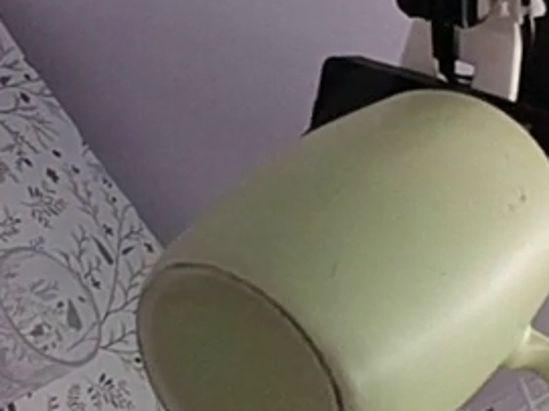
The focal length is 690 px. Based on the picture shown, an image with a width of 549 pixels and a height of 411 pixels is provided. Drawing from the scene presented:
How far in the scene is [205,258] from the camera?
13.4 cm

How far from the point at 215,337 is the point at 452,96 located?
0.098 metres

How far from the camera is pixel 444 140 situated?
0.540 ft

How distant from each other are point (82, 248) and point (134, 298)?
2.79 inches

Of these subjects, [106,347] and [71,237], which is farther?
[71,237]

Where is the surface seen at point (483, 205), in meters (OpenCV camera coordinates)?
(0.048, 0.000, 0.154)

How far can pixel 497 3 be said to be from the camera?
0.238 metres

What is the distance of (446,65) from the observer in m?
0.268

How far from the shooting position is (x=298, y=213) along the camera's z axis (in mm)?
139

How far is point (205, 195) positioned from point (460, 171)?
0.651 m

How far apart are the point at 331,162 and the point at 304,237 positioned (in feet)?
0.085

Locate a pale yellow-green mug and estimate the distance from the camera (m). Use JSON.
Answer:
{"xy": [365, 272], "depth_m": 0.131}

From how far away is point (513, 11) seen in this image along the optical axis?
0.243m

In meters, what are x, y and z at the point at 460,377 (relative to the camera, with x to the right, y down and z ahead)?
(0.039, 0.037, 0.140)

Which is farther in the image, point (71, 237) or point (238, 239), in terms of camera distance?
point (71, 237)

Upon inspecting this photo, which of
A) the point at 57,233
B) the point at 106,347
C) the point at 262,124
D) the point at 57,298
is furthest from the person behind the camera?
the point at 262,124

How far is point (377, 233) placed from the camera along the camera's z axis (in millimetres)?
137

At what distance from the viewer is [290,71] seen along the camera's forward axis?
748 mm
